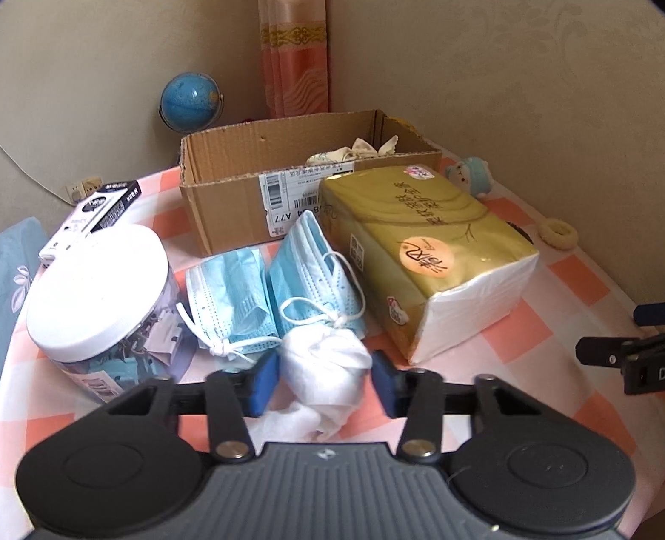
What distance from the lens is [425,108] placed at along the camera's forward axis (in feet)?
1.526

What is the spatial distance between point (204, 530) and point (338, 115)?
0.381 m

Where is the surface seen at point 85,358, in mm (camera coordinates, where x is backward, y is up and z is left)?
(-113, -41, 118)

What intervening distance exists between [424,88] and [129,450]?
0.560 meters

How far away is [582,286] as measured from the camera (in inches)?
8.73

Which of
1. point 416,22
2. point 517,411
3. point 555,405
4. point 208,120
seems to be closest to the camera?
point 517,411

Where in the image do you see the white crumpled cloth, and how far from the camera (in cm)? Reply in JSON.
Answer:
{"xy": [325, 370], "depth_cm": 12.7}

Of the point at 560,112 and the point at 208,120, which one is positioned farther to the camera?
the point at 208,120

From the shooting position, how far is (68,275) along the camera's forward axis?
139 millimetres

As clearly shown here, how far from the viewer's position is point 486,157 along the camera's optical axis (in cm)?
37.9

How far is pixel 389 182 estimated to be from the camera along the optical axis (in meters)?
0.219

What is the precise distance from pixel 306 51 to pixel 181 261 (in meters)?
0.708

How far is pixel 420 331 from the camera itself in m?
0.157

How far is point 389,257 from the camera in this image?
165mm

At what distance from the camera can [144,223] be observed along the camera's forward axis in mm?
304

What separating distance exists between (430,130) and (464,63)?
0.462ft

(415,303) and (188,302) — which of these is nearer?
(415,303)

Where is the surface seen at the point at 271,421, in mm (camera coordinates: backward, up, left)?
(-121, -64, 26)
